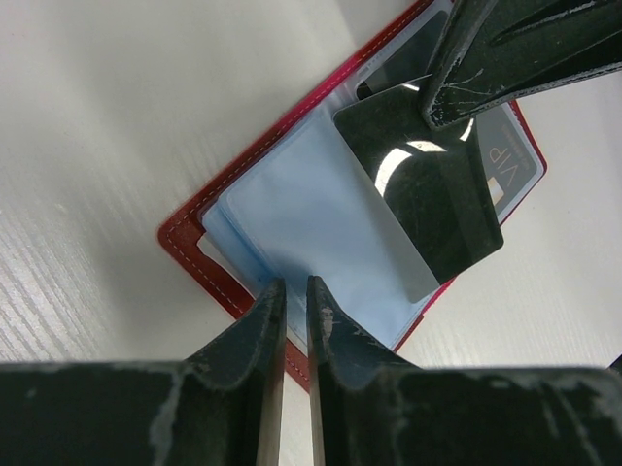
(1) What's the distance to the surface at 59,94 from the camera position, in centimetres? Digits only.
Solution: 12.5
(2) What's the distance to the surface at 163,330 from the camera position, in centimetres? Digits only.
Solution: 14.2
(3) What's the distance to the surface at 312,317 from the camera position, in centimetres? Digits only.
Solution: 10.7
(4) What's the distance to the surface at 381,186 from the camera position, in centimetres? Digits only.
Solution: 16.4
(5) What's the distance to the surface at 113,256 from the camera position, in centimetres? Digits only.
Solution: 13.4
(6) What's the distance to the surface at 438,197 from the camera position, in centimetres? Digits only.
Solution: 17.3
